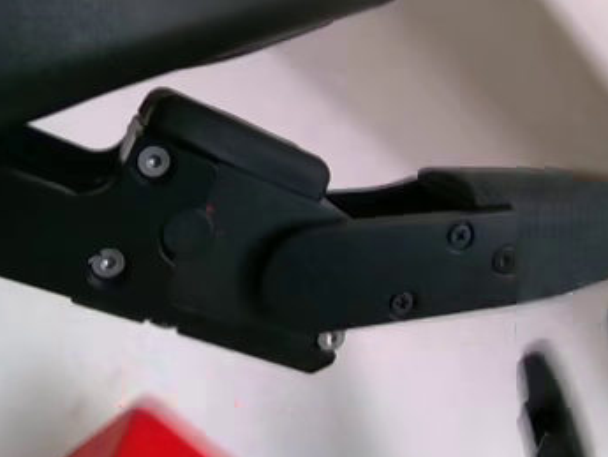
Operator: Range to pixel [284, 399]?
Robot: 33.0 cm
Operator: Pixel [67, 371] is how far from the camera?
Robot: 24.8 cm
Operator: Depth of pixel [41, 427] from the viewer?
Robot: 22.8 cm
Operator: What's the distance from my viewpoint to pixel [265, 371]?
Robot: 33.2 cm
